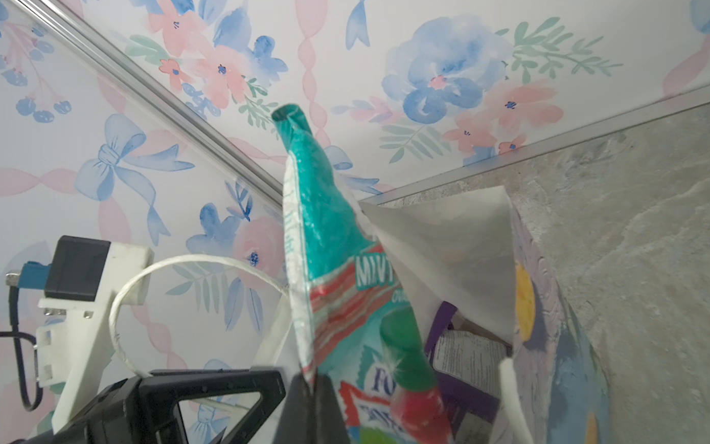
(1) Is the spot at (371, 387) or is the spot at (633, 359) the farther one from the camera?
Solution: spot at (633, 359)
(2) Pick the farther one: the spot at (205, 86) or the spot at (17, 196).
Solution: spot at (205, 86)
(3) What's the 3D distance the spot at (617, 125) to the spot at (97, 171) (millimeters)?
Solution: 705
